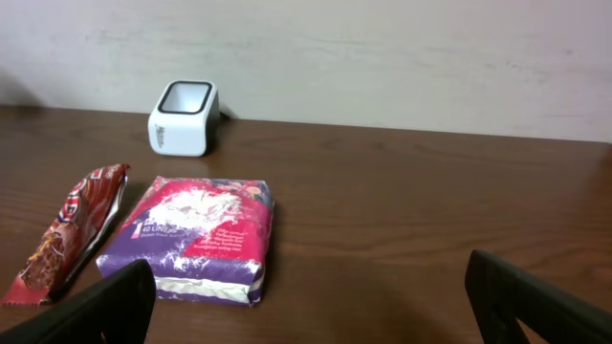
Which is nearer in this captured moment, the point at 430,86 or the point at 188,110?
the point at 188,110

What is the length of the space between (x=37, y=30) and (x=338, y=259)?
0.632 metres

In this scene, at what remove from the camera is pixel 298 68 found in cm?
53.9

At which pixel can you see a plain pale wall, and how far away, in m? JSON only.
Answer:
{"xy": [382, 57], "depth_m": 0.521}

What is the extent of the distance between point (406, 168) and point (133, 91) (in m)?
0.509

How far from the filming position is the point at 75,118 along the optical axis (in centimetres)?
58.0

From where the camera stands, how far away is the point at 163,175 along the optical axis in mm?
429

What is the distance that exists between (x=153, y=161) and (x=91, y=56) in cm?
26.2

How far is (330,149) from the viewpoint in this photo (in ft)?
1.685

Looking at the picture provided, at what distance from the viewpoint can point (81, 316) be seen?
0.066 m

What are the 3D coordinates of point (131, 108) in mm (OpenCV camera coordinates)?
(-333, -121, 598)

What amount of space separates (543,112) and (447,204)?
1.098 feet

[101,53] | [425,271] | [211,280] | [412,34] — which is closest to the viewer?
[211,280]

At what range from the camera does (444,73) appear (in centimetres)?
53.0

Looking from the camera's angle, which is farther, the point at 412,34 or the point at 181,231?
the point at 412,34

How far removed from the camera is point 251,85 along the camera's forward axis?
22.08 inches

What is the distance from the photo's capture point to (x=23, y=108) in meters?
0.610

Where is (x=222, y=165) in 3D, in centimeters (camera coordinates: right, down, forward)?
(-11.9, -0.7, 45.7)
